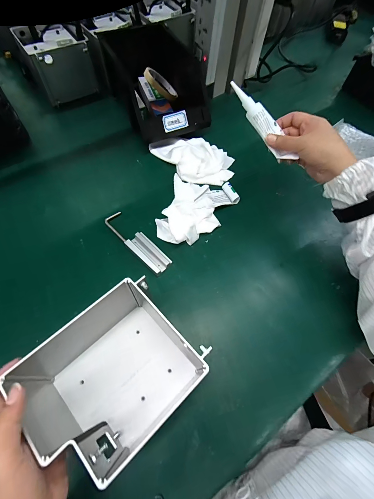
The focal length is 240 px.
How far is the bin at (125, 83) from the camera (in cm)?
53.2
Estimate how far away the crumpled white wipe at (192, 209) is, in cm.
43.8
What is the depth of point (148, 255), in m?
0.388
